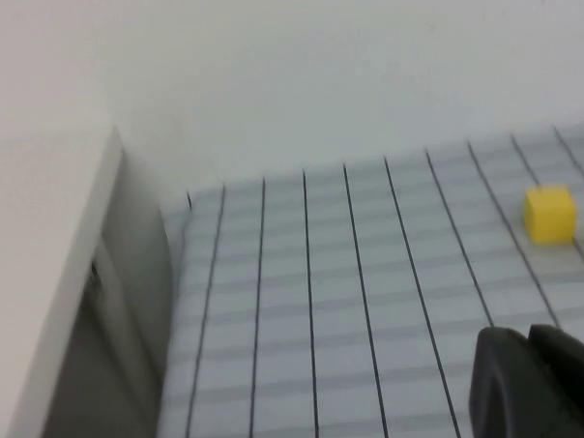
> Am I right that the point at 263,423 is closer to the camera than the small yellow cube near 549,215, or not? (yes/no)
yes
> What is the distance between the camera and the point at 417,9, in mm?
644 mm
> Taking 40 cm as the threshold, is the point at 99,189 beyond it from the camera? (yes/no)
yes
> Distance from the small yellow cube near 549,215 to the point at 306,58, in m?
0.315 m
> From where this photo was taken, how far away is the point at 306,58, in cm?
66.5 cm
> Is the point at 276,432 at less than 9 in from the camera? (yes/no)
no
